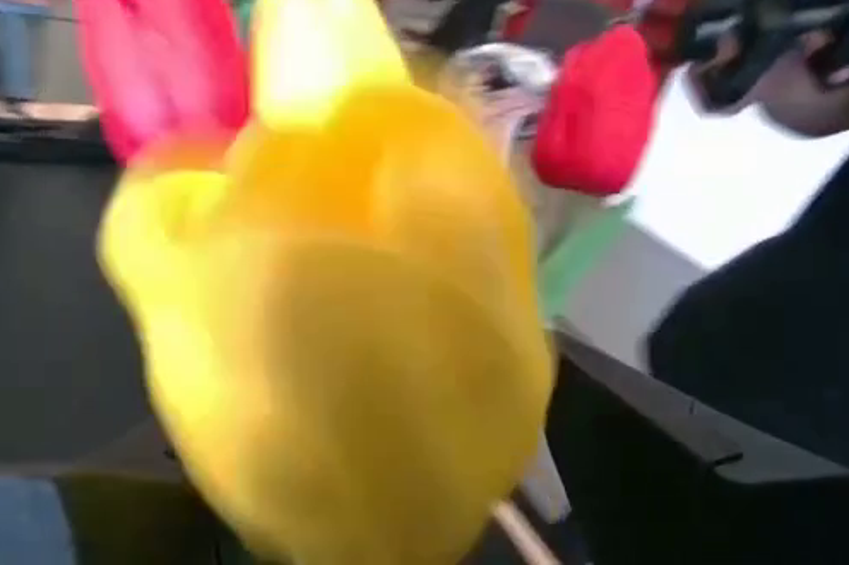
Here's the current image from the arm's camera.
To avoid a collision with the red tulip @ (161, 48), should the gripper sidestep left or right? Format: JSON

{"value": "right"}

Which way, left or right, should the red tulip @ (161, 48) be dragged across the image to reach the yellow tulip @ (317, 267)? Format: JSON

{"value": "right"}

Which is it for the red tulip @ (161, 48) to reach the yellow tulip @ (317, 267): farther from the camera, or closer to it? Format: JSON

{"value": "closer"}

which way does the yellow tulip @ (317, 267) move in the image to get to the red tulip @ (161, 48), up or down? Format: JSON

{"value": "up"}

